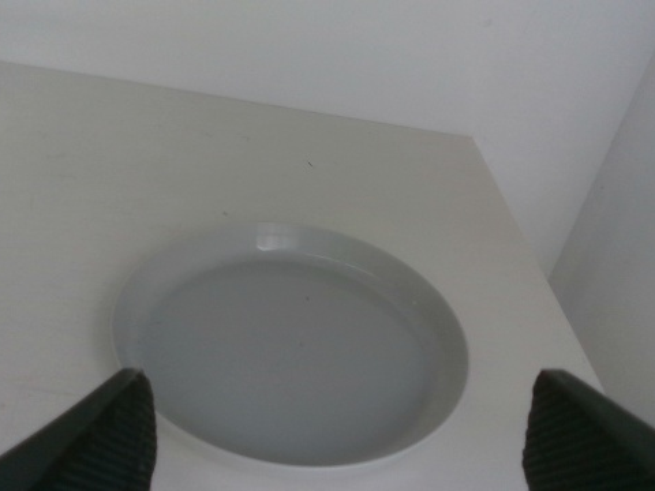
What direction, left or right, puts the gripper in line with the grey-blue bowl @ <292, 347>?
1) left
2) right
1) left
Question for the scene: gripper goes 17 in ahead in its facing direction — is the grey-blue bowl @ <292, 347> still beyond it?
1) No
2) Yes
1) No
